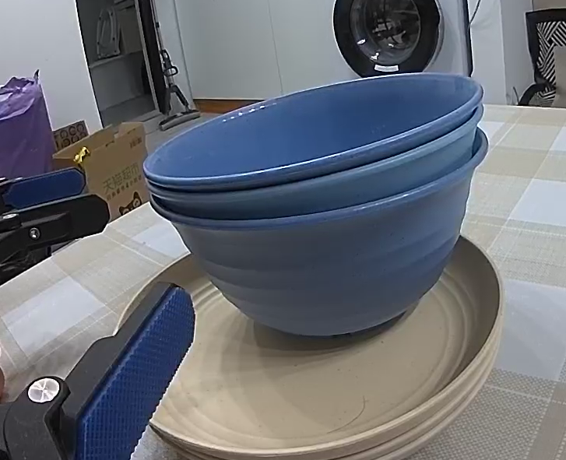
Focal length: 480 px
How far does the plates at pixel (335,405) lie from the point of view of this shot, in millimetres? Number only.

216

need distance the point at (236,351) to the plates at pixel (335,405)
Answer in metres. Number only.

0.074

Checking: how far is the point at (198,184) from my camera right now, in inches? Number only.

6.9

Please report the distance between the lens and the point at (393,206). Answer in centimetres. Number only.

17.1

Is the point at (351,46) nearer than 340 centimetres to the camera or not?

yes

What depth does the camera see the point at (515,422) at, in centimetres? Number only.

19.5

